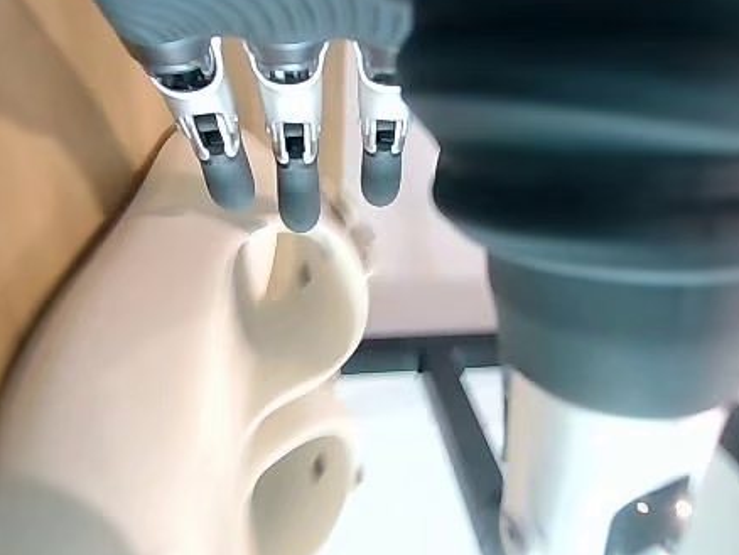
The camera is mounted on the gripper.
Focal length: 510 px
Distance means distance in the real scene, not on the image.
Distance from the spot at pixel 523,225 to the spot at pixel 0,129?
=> About 97 millimeters, straight-line.
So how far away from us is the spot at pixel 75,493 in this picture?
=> About 86 millimeters.
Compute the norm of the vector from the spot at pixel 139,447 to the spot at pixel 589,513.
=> 78 millimeters or so.
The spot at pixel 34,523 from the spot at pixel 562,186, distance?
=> About 95 millimeters, straight-line.
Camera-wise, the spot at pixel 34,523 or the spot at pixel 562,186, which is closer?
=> the spot at pixel 562,186
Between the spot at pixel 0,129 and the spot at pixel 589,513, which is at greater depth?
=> That would be the spot at pixel 0,129.
